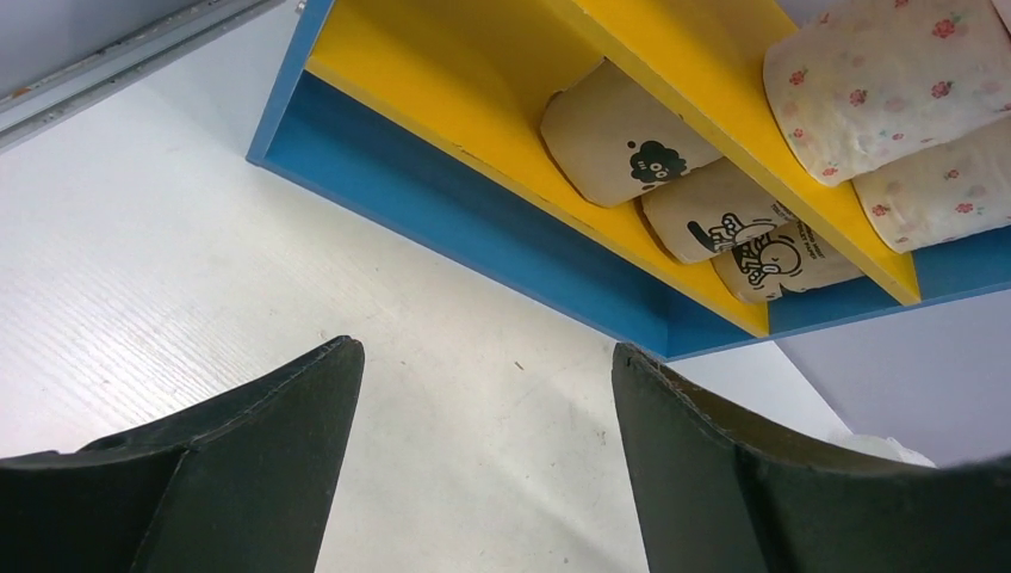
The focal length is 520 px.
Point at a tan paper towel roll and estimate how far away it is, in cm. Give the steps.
Pixel: (622, 146)
Endpoints: (567, 89), (660, 183)
Span in pixels = sqrt((660 - 567)^2 + (183 - 89)^2) = 132 px
Actual span: about 9.9 cm
Distance from the camera = focal length * actual span / span in pixels = 520 * 9.9 / 132 = 39.0 cm
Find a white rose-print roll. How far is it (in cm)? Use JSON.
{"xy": [935, 197], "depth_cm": 37.1}
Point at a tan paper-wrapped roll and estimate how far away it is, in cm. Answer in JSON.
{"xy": [788, 262], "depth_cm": 45.4}
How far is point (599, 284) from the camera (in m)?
0.600
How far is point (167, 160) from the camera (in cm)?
38.1
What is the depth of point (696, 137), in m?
0.340
